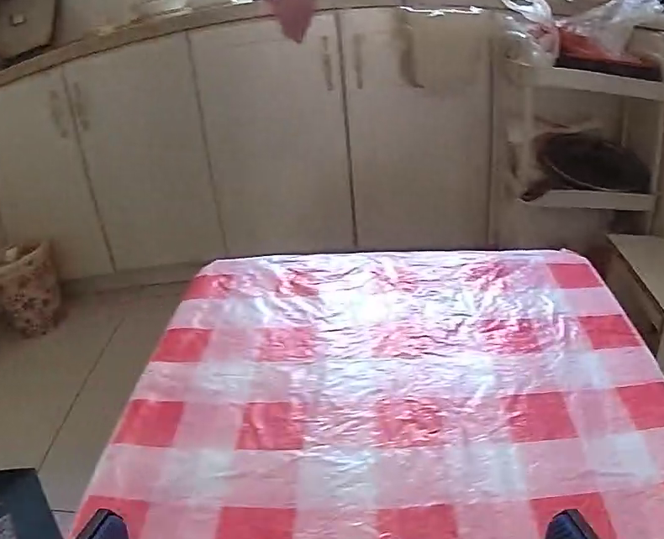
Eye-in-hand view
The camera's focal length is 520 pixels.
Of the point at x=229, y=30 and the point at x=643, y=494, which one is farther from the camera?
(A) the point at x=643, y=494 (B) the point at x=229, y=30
B
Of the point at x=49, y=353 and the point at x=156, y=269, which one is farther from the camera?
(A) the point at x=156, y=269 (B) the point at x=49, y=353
A
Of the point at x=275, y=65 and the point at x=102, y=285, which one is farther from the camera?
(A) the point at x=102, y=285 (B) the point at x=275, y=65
A
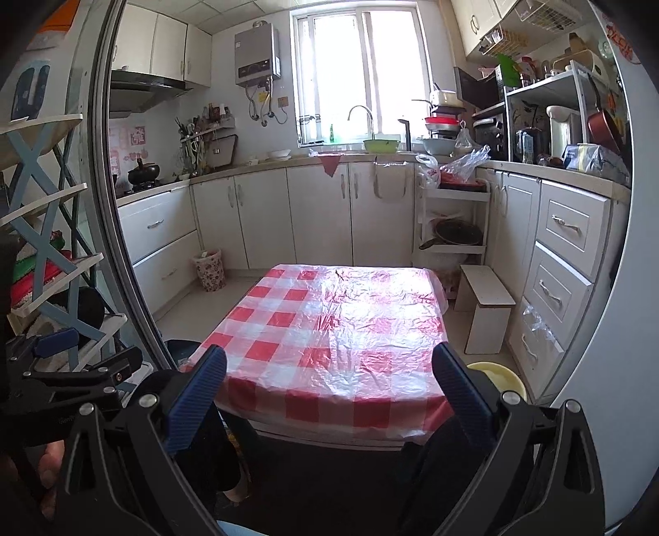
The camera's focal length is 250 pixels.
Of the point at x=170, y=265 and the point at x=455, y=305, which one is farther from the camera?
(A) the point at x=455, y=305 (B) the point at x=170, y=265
B
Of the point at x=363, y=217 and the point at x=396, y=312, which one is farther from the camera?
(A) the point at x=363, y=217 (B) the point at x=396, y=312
A
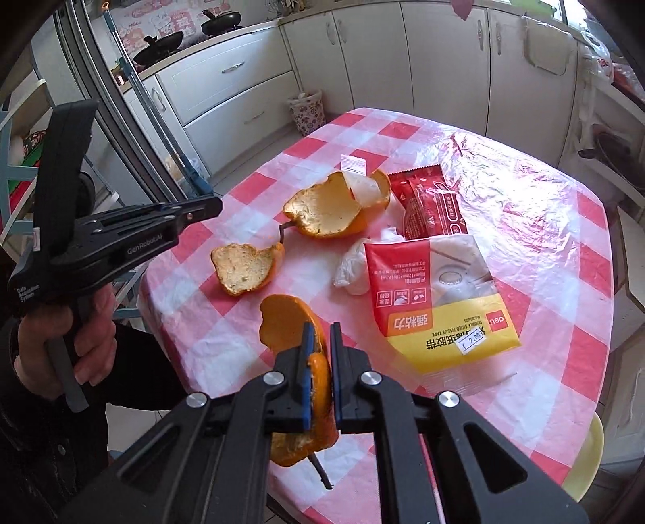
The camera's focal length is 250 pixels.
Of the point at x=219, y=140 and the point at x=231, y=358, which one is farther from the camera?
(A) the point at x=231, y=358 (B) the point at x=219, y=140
B
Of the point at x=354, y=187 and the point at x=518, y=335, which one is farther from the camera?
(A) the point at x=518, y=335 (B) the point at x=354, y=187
B
